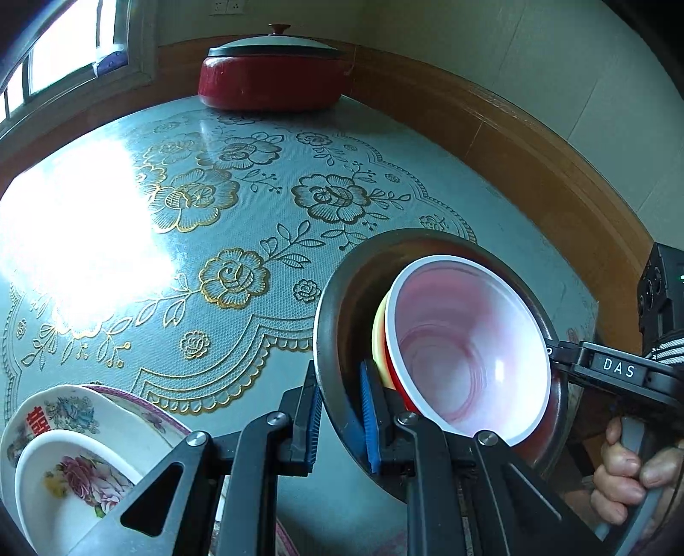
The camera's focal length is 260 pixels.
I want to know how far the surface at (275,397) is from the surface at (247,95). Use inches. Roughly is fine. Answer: About 20in, straight-line.
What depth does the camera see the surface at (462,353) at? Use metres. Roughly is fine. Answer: Maybe 0.17m.
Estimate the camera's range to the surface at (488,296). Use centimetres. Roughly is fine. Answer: Close to 16cm.
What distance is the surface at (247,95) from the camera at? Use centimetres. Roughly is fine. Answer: That's 35cm.
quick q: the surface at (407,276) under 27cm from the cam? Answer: Yes
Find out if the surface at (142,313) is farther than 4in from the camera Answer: Yes
